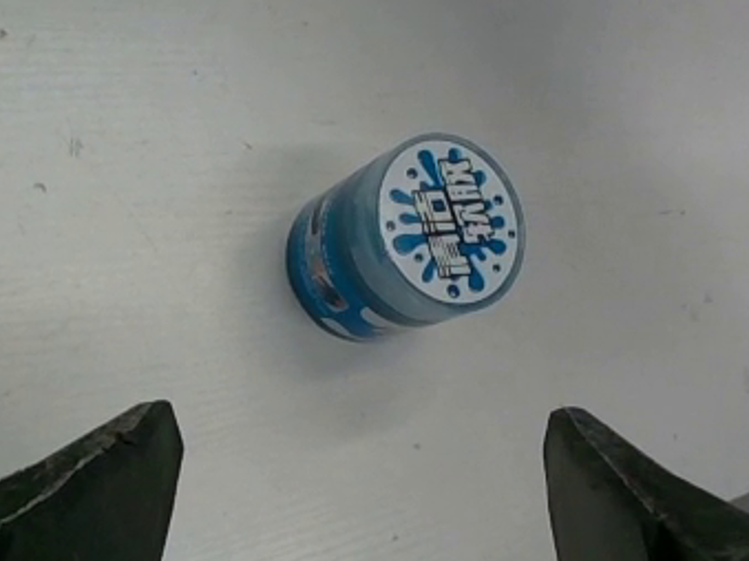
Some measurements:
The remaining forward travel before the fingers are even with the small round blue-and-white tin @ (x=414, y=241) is 125 millimetres.
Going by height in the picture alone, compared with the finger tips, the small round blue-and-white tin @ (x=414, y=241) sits higher.
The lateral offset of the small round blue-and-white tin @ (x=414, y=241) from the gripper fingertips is 13 millimetres right.
